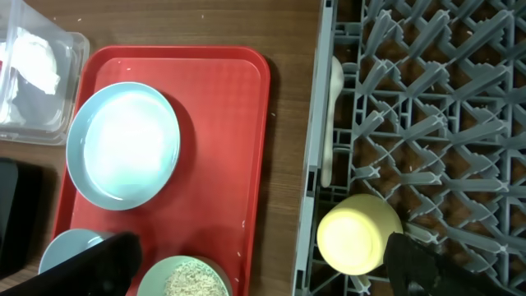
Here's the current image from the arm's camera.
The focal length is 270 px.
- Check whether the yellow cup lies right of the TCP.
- Yes.
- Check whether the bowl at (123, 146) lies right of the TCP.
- No.
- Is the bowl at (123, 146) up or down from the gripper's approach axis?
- Down.
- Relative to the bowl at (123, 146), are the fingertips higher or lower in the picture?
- Lower.
